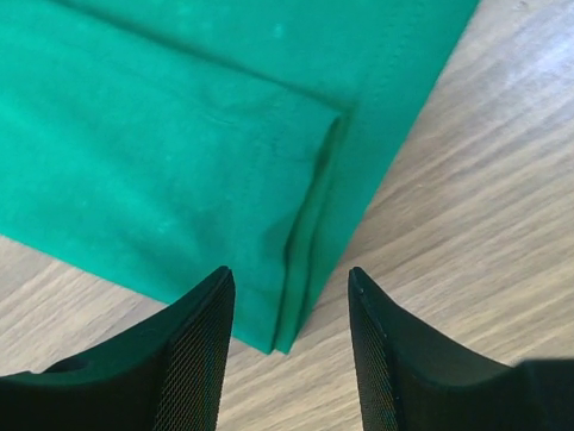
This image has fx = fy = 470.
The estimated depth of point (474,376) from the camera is 0.07 m.
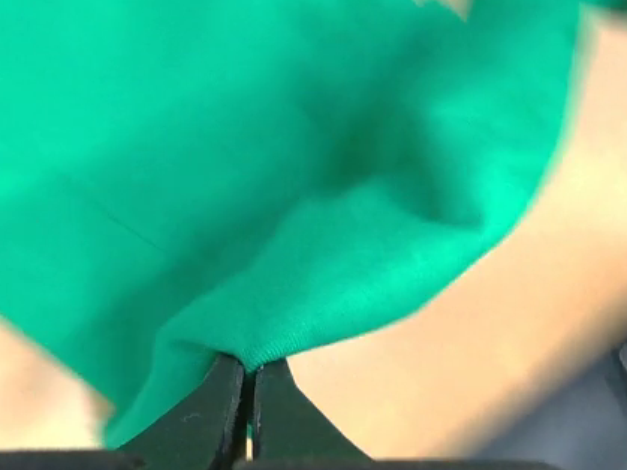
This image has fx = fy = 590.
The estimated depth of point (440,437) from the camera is 0.34 m.
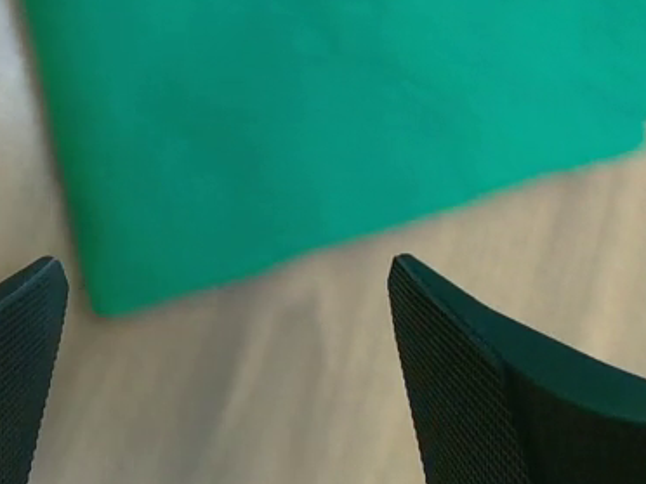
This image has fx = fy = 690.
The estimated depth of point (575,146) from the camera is 0.27 m.
